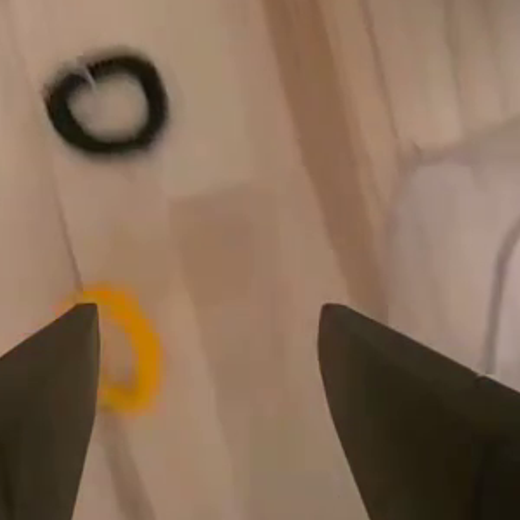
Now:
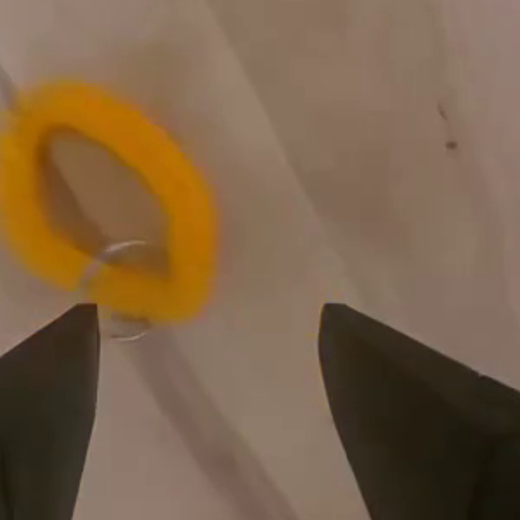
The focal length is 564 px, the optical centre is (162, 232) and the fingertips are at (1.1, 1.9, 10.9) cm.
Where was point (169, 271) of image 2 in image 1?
[132, 386]
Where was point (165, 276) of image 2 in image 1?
[129, 388]
